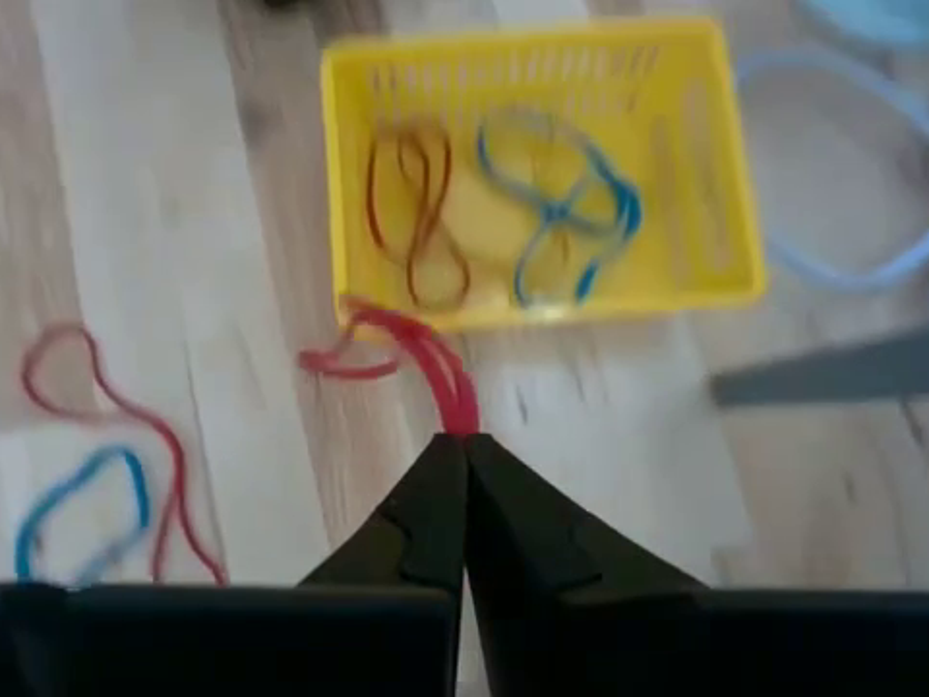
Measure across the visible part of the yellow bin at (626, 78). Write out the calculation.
Physical size ≈ 15.3 cm
Edges: (330, 190), (747, 159)
Size in the image = √((747 - 330)² + (190 - 159)²) = 418 px
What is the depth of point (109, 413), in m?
0.275
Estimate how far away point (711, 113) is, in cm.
24.0
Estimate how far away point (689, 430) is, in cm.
27.0
